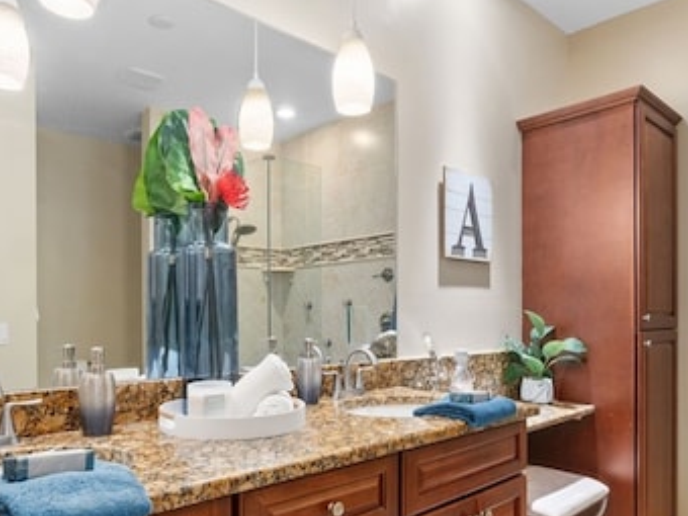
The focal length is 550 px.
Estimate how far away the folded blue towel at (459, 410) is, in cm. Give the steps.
Edge pixels: (414, 414), (517, 409)
Real span ≈ 28.4 cm
Span in the image = √((517 - 414)² + (414 - 409)²) = 103 px
Depth = focal length × real span / span in the image = 550 × 28.4 / 103 = 151.7 cm
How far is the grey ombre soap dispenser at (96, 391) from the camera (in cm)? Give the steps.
Edge pixels: (97, 345), (97, 437)
Real span ≈ 21.2 cm
Span in the image = 437 - 345 = 92 px
Depth = focal length × real span / span in the image = 550 × 21.2 / 92 = 126.7 cm
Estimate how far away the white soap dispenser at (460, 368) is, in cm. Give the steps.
Edge pixels: (461, 349), (461, 393)
Real span ≈ 18.3 cm
Span in the image = 393 - 349 = 44 px
Depth = focal length × real span / span in the image = 550 × 18.3 / 44 = 228.8 cm
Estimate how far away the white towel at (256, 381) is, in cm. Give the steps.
Edge pixels: (227, 406), (291, 372)
Real span ≈ 18.1 cm
Span in the image = √((291 - 227)² + (406 - 372)²) = 72 px
Depth = focal length × real span / span in the image = 550 × 18.1 / 72 = 138.3 cm
